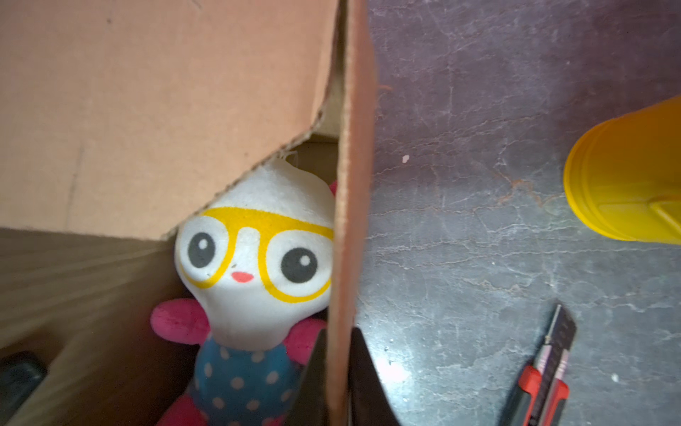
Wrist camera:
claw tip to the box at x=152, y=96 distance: 95 millimetres
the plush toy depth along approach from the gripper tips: 50 millimetres
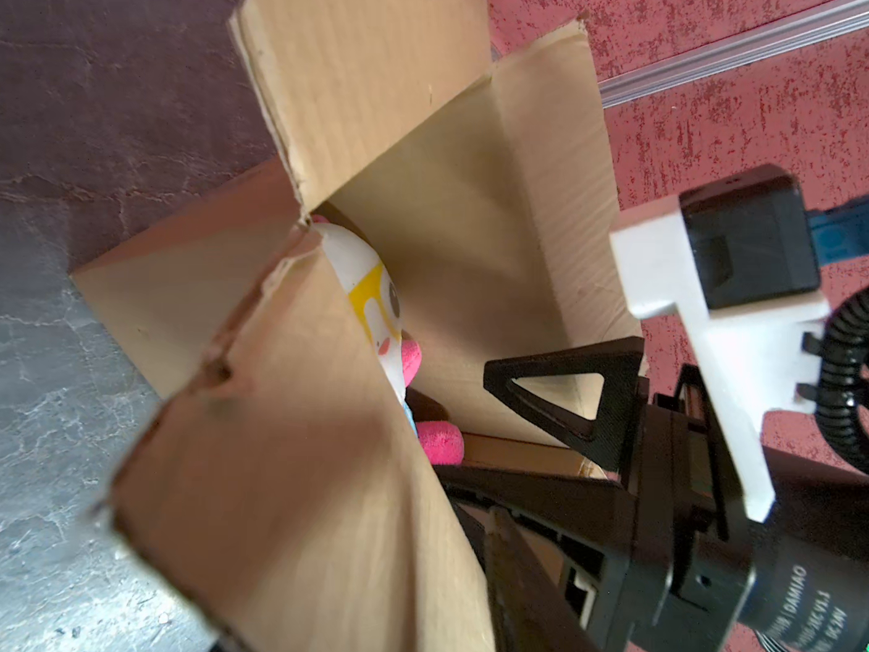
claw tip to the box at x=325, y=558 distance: 43 millimetres
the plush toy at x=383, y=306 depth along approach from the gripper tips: 137 millimetres
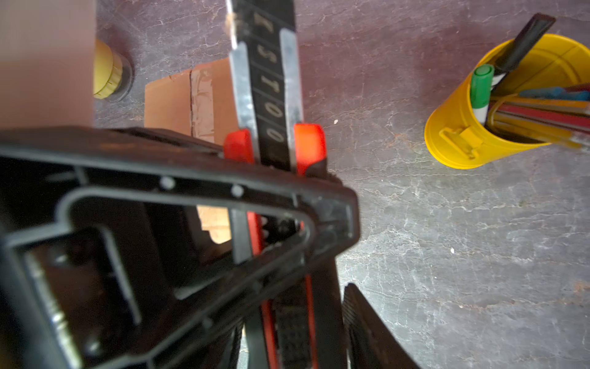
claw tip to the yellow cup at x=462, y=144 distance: 233 millimetres
